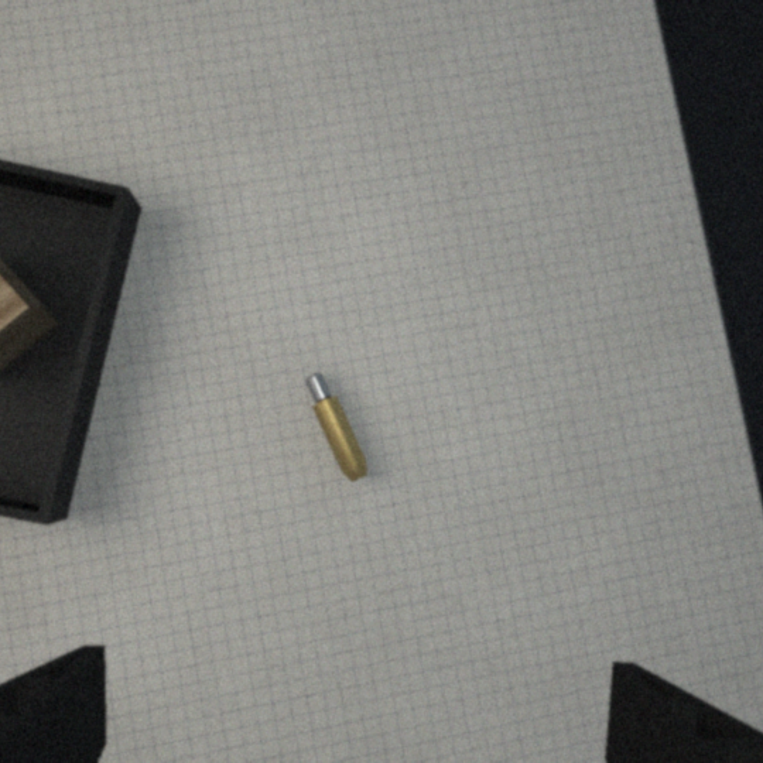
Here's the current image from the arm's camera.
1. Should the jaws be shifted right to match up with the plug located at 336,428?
no
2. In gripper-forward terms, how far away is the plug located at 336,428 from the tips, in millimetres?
248mm
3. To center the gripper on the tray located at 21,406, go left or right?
left
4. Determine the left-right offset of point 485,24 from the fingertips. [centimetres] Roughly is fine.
right by 6cm
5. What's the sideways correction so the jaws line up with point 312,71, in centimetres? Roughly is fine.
left by 3cm
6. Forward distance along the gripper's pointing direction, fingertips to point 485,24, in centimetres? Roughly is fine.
32cm
